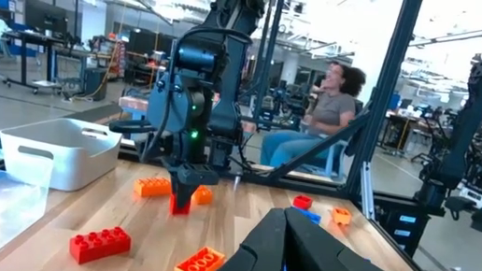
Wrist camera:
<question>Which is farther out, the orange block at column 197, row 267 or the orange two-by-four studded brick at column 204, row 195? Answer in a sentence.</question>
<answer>The orange two-by-four studded brick, it's more distant.</answer>
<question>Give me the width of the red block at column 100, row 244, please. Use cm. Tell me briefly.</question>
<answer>About 3.4 cm.</answer>
